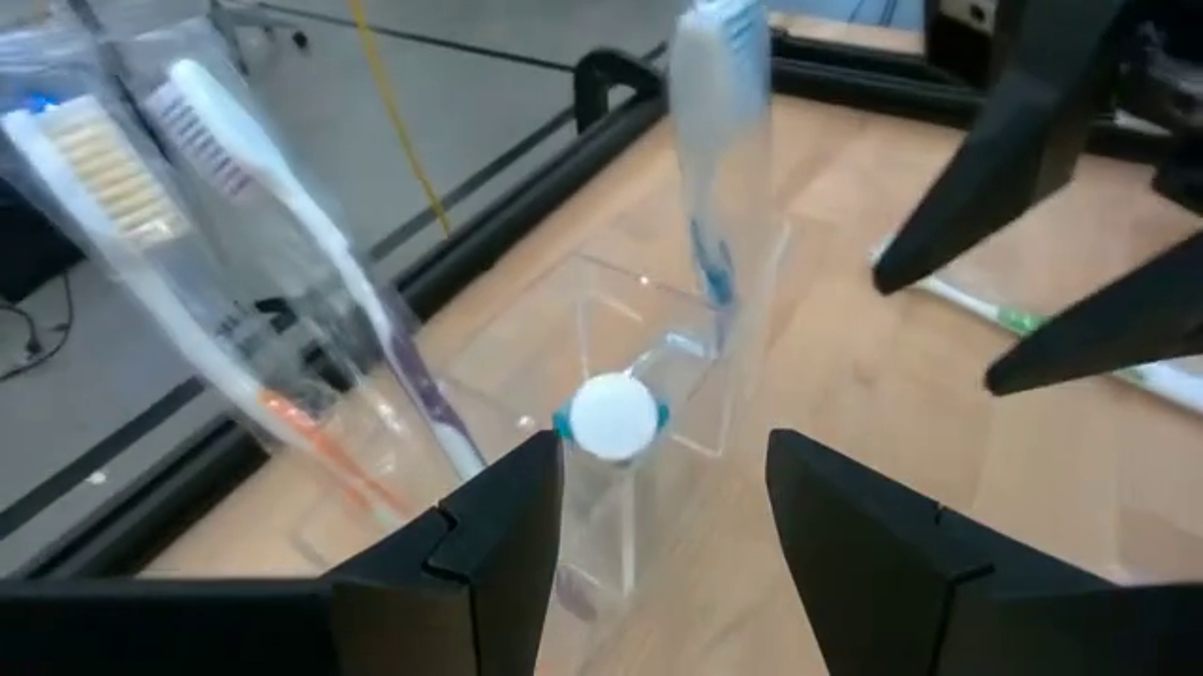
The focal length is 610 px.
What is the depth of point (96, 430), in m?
1.325
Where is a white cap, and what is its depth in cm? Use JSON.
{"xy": [611, 410], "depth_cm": 15.6}
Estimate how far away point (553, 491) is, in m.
0.091
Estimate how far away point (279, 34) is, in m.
3.101
